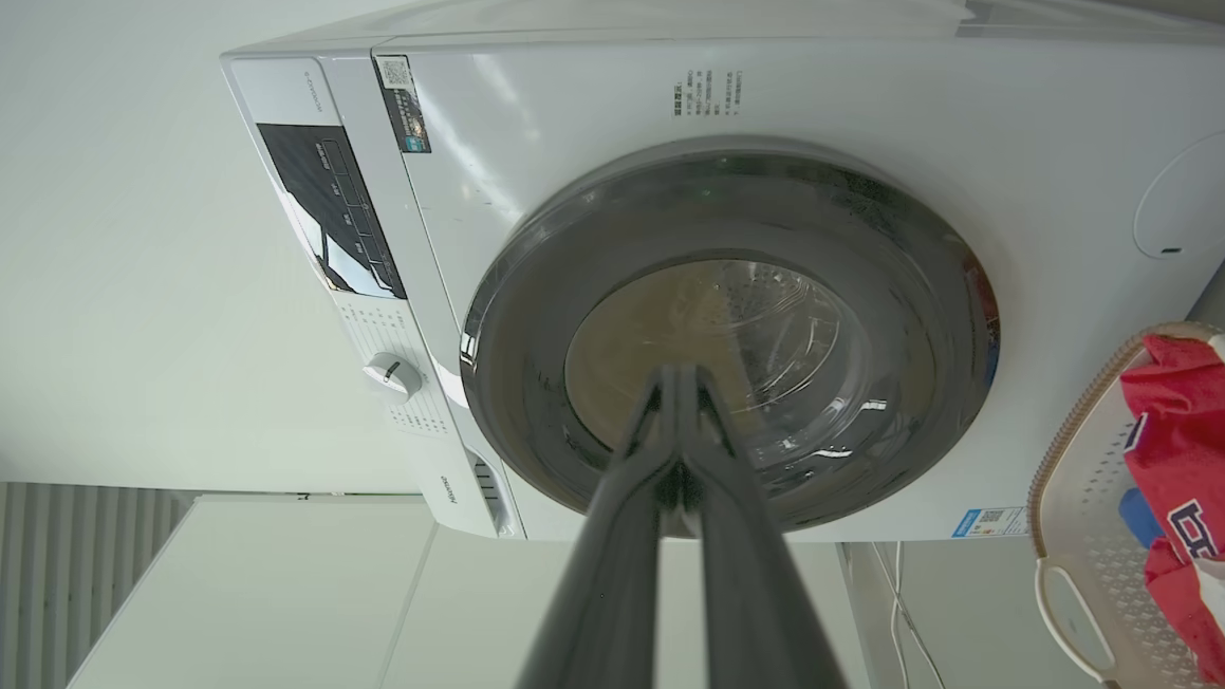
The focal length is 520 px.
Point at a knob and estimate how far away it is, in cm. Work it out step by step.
Pixel: (396, 380)
Edge pixels: (373, 358), (410, 395)
Apparent span = √((410 - 373)² + (395 - 358)²) = 52 px
Physical span ≈ 5.1 cm
Depth = focal length × physical span / apparent span = 520 × 5.1 / 52 = 51.0 cm
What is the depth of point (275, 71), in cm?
36.1
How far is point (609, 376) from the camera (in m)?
0.539
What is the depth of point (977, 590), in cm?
91.5
